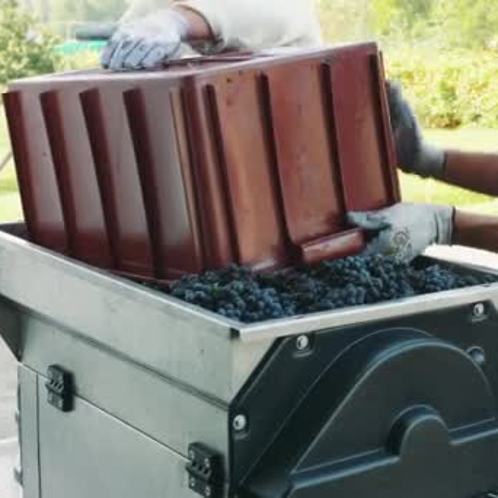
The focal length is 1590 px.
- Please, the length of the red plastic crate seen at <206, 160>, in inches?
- That's around 20.6 inches.
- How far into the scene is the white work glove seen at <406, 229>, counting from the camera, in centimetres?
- Somewhere near 228.8 centimetres.
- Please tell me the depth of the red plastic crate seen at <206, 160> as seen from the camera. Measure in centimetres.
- It's roughly 211.5 centimetres from the lens.
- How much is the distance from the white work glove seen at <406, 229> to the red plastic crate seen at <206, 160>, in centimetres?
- Roughly 33.6 centimetres in a straight line.
